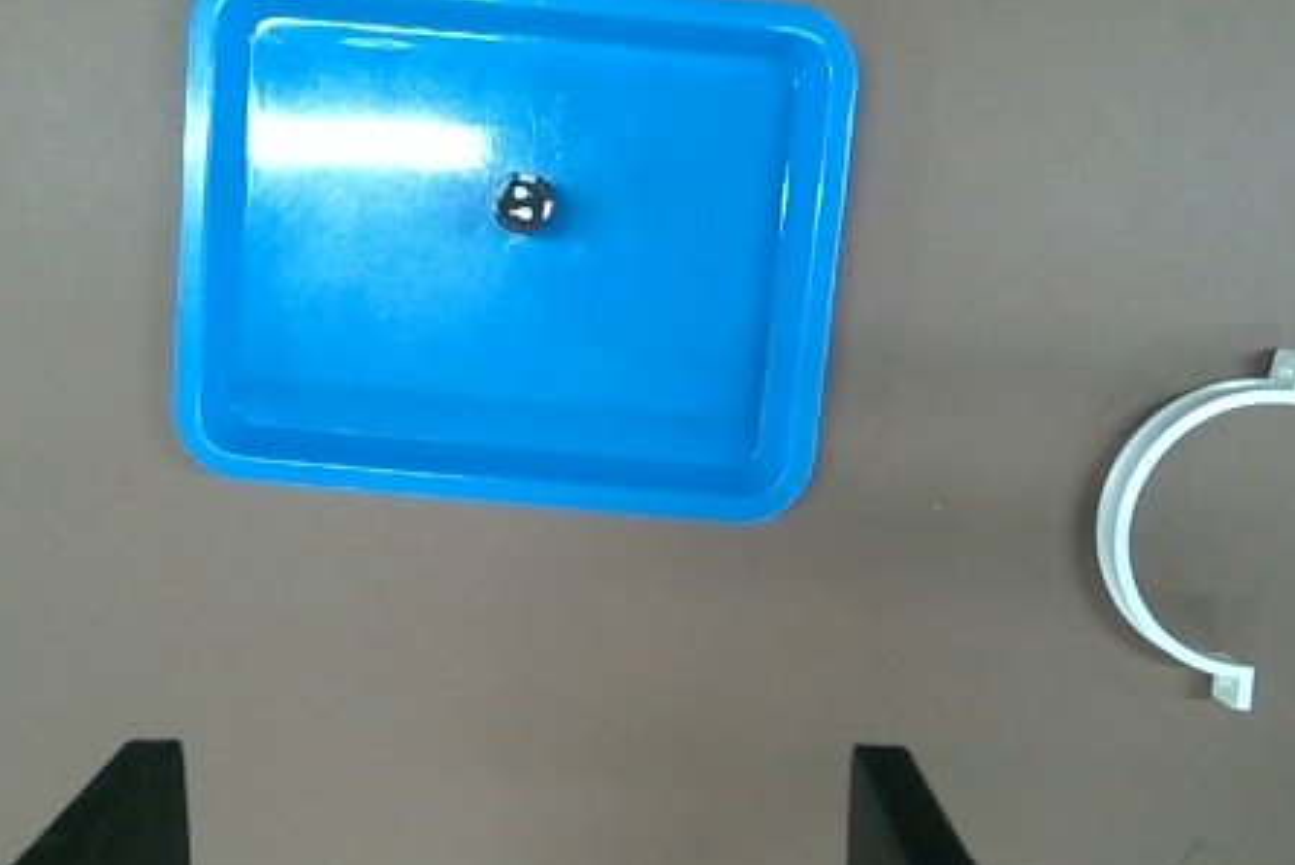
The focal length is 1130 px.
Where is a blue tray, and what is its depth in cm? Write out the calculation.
Pixel: (510, 254)
Endpoints: (184, 212), (833, 267)
Apparent span = √((833 − 184)² + (267 − 212)²) = 651 px
Real span ≈ 33.3 cm
Depth = focal length × real span / apparent span = 1130 × 33.3 / 651 = 57.8 cm
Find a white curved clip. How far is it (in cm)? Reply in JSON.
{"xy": [1293, 371], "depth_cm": 59.1}
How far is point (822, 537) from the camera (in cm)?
62.3
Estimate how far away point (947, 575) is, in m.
0.63
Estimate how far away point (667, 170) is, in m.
0.59
